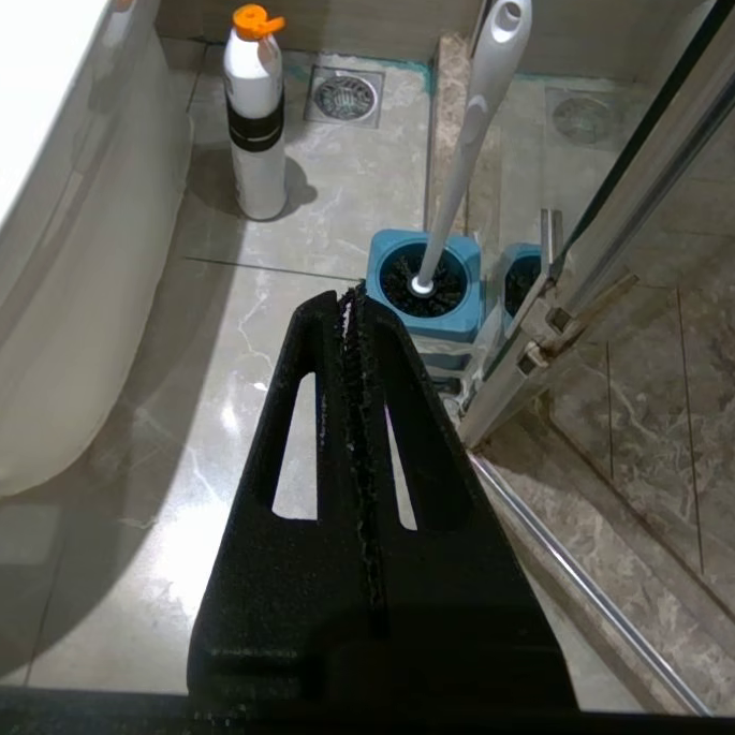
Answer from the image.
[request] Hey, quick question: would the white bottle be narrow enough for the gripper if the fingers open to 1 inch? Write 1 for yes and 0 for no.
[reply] 0
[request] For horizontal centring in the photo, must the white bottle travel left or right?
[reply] Right
